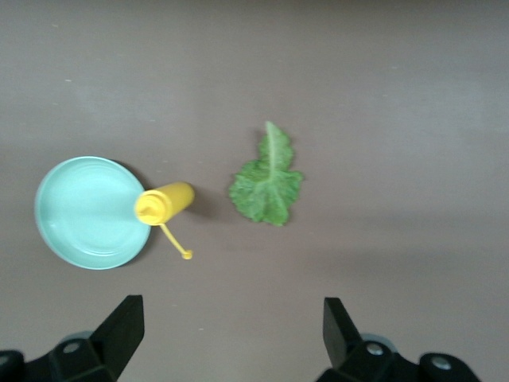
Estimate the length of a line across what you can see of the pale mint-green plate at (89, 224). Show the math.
Physical size ≈ 19.5 cm
Edges: (81, 157), (100, 268)
Size in the image = √((100 − 81)² + (268 − 157)²) = 113 px
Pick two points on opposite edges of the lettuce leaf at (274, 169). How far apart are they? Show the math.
Physical size ≈ 14.9 cm
Edges: (250, 219), (289, 141)
Size in the image = √((289 − 250)² + (219 − 141)²) = 87 px
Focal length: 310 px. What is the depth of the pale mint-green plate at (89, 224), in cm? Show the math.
Depth = focal length × physical size / size in the image = 310 × 19.5 / 113 = 53.5 cm
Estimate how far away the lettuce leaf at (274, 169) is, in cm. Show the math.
Depth = focal length × physical size / size in the image = 310 × 14.9 / 87 = 53.1 cm
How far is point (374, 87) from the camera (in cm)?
50.4
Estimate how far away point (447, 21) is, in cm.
48.7
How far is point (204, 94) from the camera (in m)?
0.513
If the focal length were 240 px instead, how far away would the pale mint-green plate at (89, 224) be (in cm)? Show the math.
Depth = focal length × physical size / size in the image = 240 × 19.5 / 113 = 41.4 cm
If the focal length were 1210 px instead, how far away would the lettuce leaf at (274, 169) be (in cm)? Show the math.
Depth = focal length × physical size / size in the image = 1210 × 14.9 / 87 = 207.2 cm
